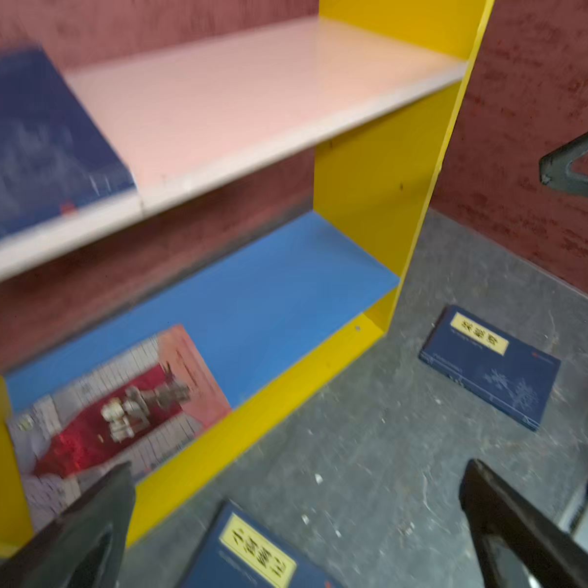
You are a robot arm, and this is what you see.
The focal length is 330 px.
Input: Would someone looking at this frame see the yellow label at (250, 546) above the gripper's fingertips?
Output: no
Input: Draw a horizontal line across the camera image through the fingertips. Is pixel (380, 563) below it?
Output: yes
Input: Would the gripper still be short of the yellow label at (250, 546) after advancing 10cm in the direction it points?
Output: yes
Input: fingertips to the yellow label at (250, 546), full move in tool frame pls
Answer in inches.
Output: 2.1 left / 13.8 down / 6.7 forward
